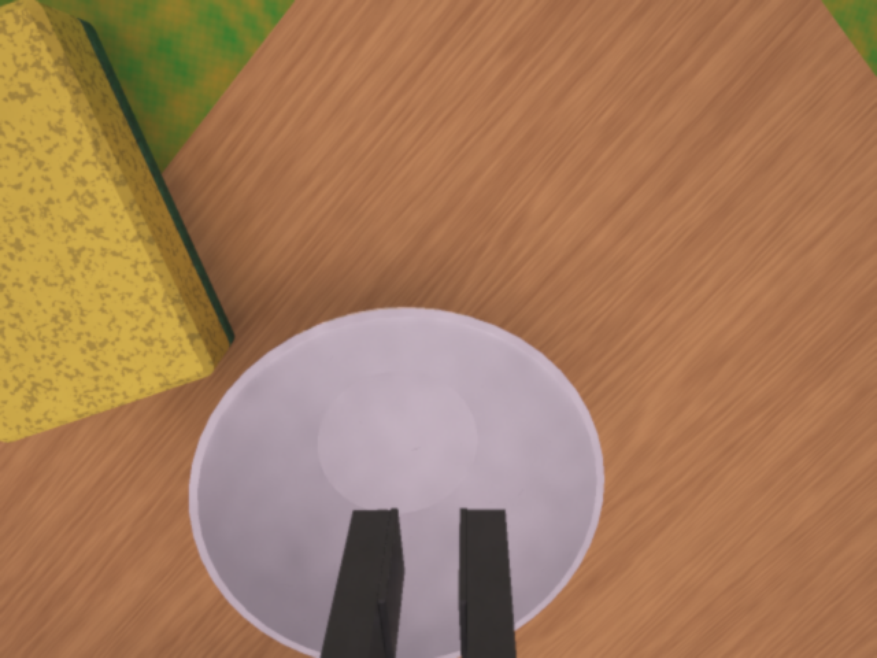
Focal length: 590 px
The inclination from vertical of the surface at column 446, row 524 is 52°.
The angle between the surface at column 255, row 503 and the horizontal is 49°.
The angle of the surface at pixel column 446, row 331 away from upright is 37°.
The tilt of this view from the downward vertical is 19°.
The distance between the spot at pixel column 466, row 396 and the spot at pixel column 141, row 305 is 3.5 inches.
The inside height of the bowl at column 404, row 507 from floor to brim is 1.2 inches.
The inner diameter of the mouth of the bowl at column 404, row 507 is 3.9 inches.
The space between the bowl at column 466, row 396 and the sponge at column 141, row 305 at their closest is 0.3 inches.
